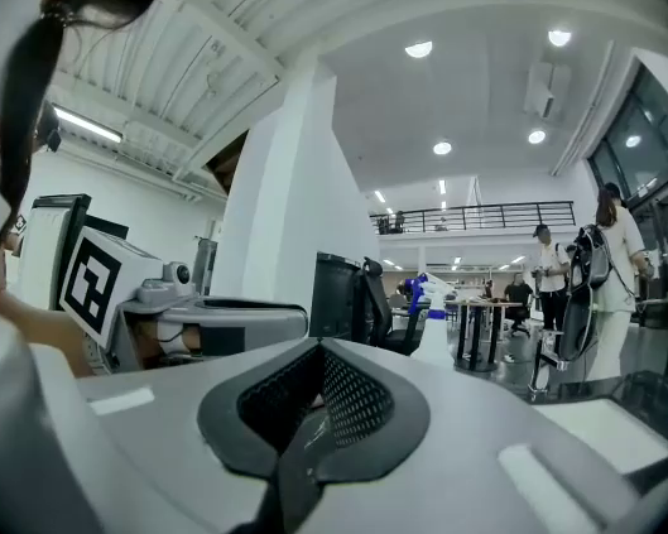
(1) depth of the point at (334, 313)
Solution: 4.0 ft
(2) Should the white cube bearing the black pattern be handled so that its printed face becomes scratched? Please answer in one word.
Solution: No
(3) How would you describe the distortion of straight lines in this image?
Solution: Strong wide-angle curvature
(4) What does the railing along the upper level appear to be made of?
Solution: Dark-coloured metal
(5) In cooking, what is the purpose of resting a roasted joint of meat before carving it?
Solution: To help it retain its juices
